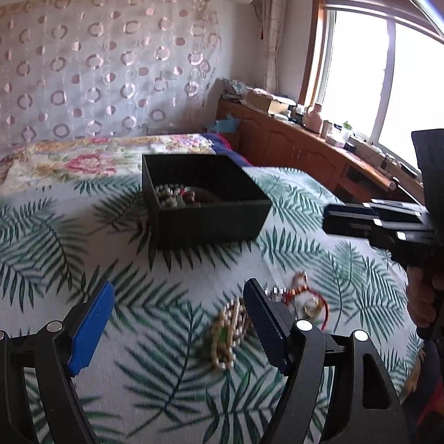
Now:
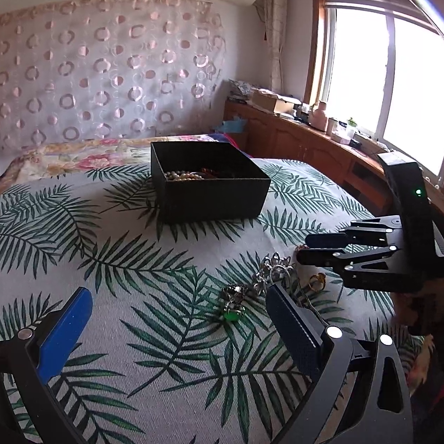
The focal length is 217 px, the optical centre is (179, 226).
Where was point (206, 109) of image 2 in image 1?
[199, 107]
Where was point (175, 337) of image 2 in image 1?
[172, 378]
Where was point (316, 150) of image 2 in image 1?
[310, 152]
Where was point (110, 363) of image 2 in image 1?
[106, 405]
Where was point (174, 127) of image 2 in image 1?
[166, 125]
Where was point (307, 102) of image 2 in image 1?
[302, 103]
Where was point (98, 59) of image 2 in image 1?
[91, 55]
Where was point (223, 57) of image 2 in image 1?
[218, 54]
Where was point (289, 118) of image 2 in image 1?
[284, 119]
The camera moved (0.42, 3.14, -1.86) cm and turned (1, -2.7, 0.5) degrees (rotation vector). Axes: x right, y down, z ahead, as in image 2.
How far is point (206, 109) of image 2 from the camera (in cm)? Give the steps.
In image 1: (199, 107)
Lens distortion: too large to triangulate
Depth: about 199.0 cm
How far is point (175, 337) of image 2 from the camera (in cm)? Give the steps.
In image 1: (172, 378)
Lens distortion: too large to triangulate
Depth: about 14.7 cm
